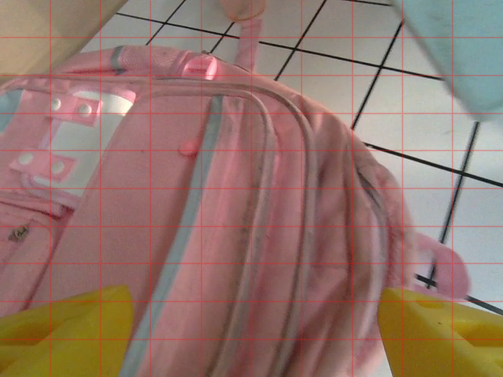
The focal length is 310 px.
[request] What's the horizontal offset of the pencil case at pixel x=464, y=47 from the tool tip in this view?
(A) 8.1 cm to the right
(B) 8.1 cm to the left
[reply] (A) 8.1 cm to the right
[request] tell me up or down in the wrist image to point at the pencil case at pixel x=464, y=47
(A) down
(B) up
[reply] (B) up
